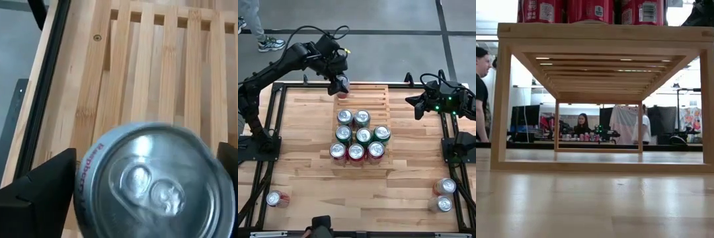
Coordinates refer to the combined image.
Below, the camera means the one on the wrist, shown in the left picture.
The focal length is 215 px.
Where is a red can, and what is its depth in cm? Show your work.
Position in the image: (152, 182)
Edges: (77, 180), (230, 180)
Apparent size = 230 - 77 = 153 px
Physical size ~ 6.0 cm
Distance = focal length * physical size / apparent size = 215 * 6.0 / 153 = 8.4 cm
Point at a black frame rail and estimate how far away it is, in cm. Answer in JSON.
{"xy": [38, 86], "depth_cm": 39.0}
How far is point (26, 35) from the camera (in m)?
1.42
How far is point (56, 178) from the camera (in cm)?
8.0
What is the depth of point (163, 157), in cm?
8.3
